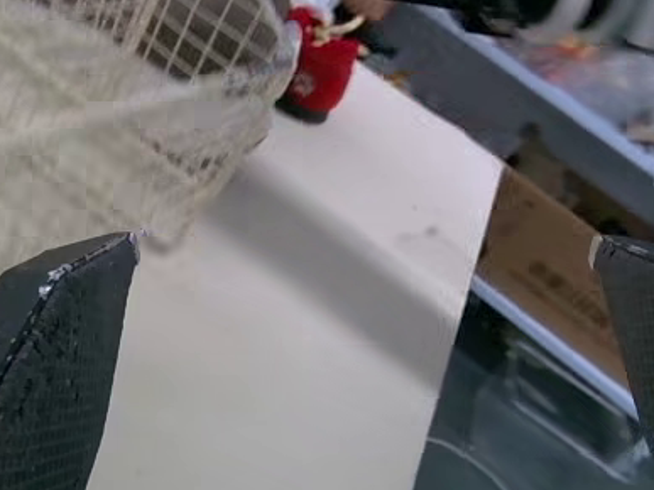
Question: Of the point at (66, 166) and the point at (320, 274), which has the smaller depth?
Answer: the point at (66, 166)

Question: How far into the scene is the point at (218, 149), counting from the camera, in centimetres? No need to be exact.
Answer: about 29 centimeters

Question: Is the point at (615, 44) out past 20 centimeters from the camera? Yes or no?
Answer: yes

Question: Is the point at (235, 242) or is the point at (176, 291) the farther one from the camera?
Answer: the point at (235, 242)

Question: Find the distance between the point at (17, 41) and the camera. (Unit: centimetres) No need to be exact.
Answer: about 34 centimeters

